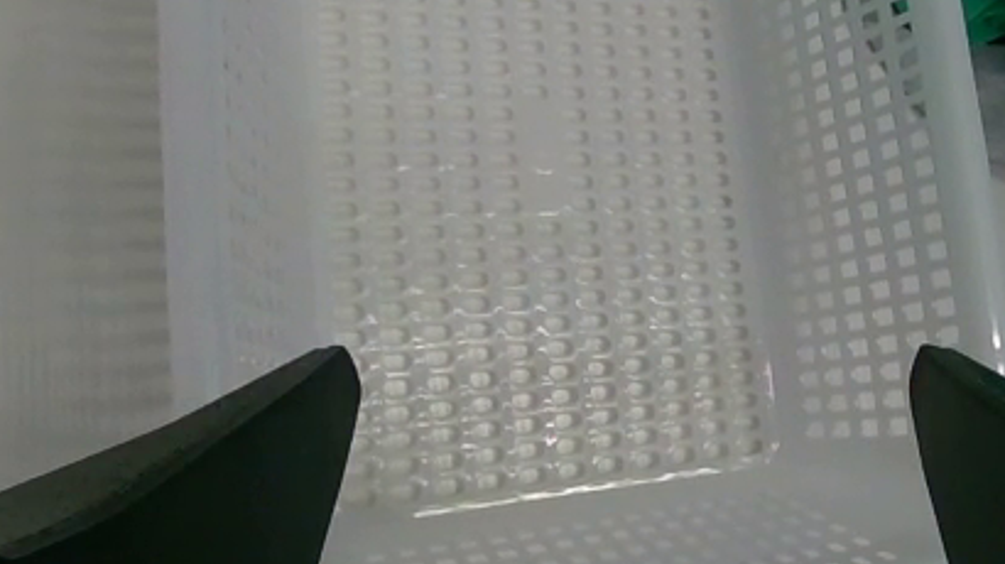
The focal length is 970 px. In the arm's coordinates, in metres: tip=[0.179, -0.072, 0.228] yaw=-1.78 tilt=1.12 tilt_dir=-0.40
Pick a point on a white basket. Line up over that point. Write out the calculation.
White basket: at (567, 84)
Spot straight below the gripper: (413, 411)
Offset right in the image ≈ 0.057 m
Offset up in the image ≈ 0.133 m
Image right, in the arm's axes = (cos(yaw), sin(yaw)) = (cos(-1.78), sin(-1.78)) = (-0.208, -0.978)
Image up, in the arm's axes = (-sin(yaw), cos(yaw)) = (0.978, -0.208)
Move = offset right * image right + offset up * image up = 0.057 * (-0.208, -0.978) + 0.133 * (0.978, -0.208) = (0.118, -0.083) m
Target = tip + move = (0.179, -0.072) + (0.118, -0.083) = (0.297, -0.155) m
Length of the move = sqrt(0.118^2 + (-0.083)^2) = 0.144 m
Lined up to begin with (within 0.02 m)? 0.144 >= 0.02, so no
